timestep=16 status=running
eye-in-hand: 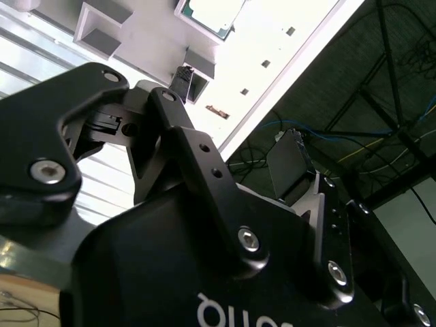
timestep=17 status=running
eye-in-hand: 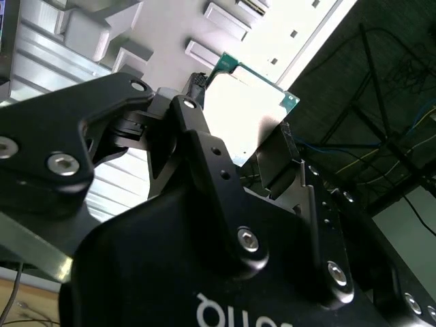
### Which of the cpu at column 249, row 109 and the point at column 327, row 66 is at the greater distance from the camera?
The point at column 327, row 66, it's more distant.

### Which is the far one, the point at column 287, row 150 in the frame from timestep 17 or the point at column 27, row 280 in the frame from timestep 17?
The point at column 27, row 280 in the frame from timestep 17 is deeper.

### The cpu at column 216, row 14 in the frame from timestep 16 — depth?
That's 24.5 centimeters.

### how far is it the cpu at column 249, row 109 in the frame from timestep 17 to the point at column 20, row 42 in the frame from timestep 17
About 35.2 centimeters apart.

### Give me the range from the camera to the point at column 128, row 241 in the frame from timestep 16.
The camera is 6.2 centimeters from the point at column 128, row 241 in the frame from timestep 16.

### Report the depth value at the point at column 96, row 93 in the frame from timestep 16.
I'd estimate 8.9 centimeters.

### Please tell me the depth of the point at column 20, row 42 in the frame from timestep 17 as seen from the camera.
The camera is 33.7 centimeters from the point at column 20, row 42 in the frame from timestep 17.

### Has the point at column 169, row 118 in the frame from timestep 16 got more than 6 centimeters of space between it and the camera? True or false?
true

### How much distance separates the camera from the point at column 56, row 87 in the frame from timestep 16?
Its depth is about 8.2 centimeters.

